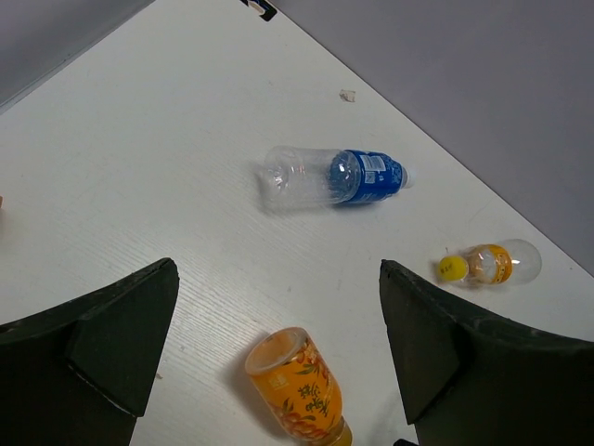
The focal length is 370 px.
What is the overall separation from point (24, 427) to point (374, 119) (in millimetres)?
544

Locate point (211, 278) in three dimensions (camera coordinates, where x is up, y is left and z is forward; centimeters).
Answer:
(-5.2, 7.9, 36.4)

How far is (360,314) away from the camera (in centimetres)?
42.4

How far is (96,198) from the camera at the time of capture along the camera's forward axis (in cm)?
34.1

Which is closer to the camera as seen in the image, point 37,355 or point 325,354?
point 37,355

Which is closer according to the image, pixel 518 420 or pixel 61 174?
pixel 518 420

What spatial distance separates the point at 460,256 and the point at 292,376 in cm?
34.0

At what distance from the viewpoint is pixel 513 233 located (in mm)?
601

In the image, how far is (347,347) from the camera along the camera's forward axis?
40.4cm

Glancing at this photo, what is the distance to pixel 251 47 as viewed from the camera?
1.594ft

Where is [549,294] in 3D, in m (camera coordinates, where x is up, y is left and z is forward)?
(-0.111, -0.426, 0.591)

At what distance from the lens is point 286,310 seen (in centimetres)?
38.7

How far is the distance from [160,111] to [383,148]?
310 mm

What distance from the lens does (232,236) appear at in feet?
1.27

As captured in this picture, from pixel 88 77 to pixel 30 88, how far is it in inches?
2.14

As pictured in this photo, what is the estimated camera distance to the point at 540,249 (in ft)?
2.03
